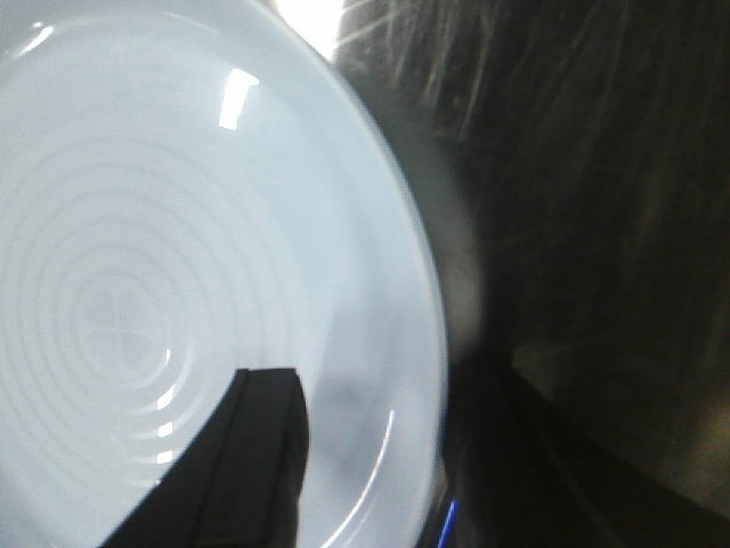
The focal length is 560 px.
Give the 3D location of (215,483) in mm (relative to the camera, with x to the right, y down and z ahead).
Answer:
(-20, 30, 76)

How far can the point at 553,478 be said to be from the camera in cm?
7.7

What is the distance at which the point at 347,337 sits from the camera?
0.509 ft

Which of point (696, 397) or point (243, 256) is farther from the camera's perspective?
point (243, 256)

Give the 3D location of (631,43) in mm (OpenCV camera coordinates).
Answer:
(54, -43, 117)

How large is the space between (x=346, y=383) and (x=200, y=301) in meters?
0.050

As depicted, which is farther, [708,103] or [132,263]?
[132,263]

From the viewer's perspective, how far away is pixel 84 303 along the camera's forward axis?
7.11 inches

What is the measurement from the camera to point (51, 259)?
0.597 ft

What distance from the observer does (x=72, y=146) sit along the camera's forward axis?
0.573 ft

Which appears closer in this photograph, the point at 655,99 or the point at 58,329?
the point at 655,99

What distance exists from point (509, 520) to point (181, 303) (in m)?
0.124

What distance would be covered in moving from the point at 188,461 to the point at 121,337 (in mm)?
110

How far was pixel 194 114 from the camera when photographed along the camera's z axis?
163mm

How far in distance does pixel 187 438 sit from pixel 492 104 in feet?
0.406

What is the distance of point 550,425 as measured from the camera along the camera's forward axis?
9.0 centimetres

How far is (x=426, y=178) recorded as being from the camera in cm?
13.3

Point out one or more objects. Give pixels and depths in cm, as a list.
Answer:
- plate [149, 250]: 17.1 cm
